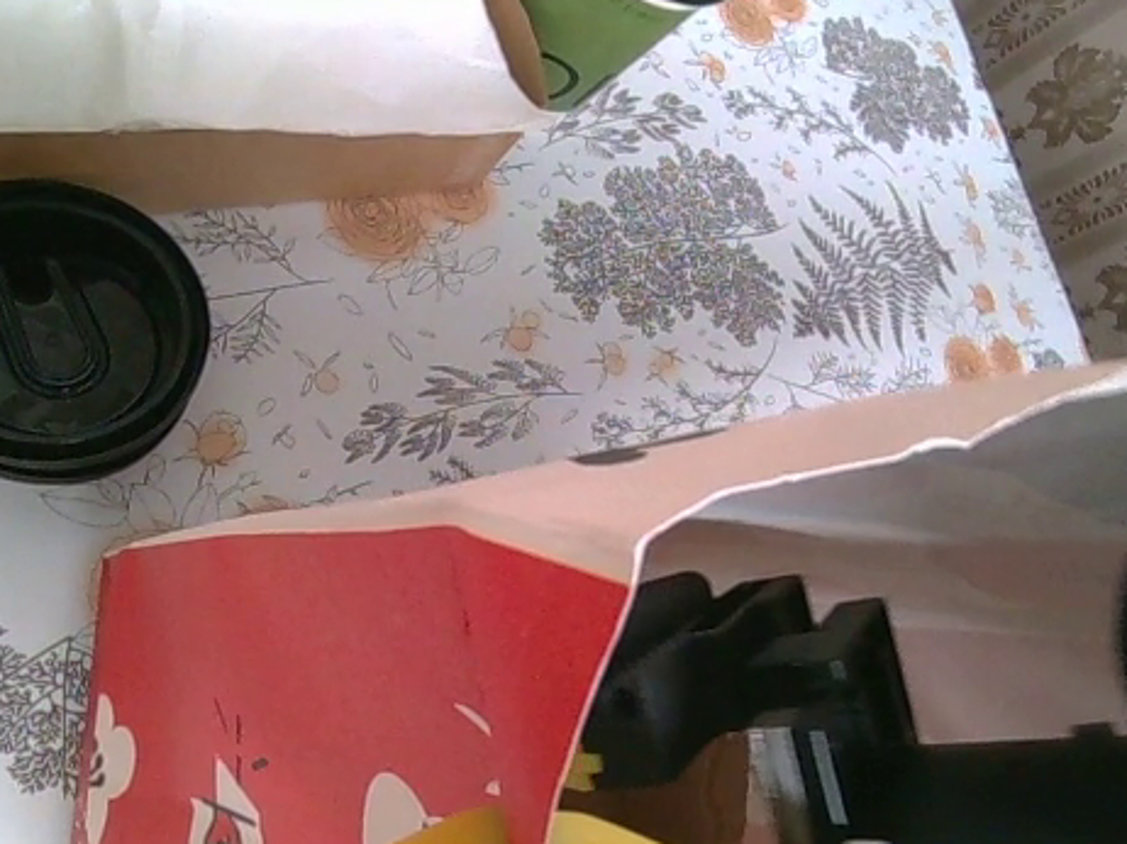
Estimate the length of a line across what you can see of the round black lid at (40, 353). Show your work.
Physical size ~ 9.1 cm
Edge pixels: (40, 181), (40, 481)
Size in pixels = 481 - 181 = 300 px
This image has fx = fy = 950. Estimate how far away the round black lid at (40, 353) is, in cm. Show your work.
Distance from the camera = focal length * physical size / size in pixels = 950 * 9.1 / 300 = 28.8 cm
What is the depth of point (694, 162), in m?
0.479
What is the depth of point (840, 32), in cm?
56.7
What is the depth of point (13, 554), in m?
0.291
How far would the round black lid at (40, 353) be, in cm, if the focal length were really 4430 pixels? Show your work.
Distance from the camera = focal length * physical size / size in pixels = 4430 * 9.1 / 300 = 134.4 cm
